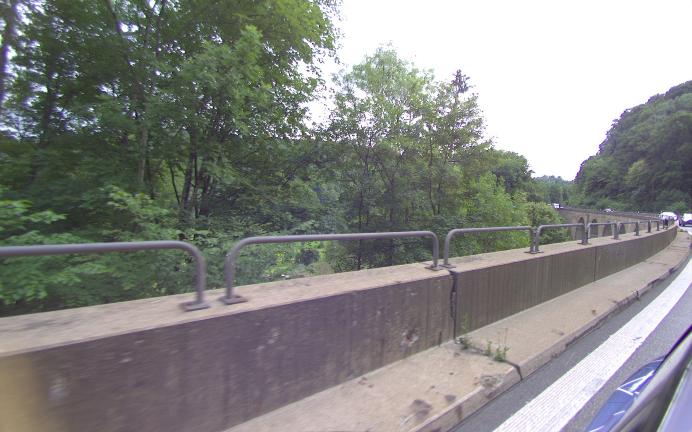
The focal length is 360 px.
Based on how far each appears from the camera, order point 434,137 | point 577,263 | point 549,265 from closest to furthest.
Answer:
point 549,265, point 577,263, point 434,137

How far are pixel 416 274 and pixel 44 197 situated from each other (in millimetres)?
15935

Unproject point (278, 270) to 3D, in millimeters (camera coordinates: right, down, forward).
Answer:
(-1757, 1573, 9966)

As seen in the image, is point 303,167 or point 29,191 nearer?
point 29,191

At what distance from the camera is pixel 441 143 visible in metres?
16.6

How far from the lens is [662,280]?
781 centimetres

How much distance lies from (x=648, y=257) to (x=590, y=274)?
17.7ft

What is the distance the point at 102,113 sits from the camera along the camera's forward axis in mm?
8932

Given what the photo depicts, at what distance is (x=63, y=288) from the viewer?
22.2 feet

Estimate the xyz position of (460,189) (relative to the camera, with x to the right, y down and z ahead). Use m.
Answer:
(5.98, -1.09, 17.96)

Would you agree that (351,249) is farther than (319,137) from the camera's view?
Yes

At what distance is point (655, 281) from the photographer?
729cm

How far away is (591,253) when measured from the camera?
22.3 feet

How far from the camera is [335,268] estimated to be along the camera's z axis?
2160 cm

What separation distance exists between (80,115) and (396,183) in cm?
1440

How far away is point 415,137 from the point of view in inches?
572

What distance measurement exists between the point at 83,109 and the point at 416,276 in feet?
51.0

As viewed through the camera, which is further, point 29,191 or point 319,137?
point 319,137

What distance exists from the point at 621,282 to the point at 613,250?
1.03 m

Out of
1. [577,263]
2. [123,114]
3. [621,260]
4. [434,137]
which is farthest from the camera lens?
[434,137]

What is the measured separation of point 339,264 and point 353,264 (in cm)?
122

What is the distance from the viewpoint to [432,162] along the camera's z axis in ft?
55.3

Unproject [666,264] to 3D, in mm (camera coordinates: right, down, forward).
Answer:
(8704, 1354, 9582)
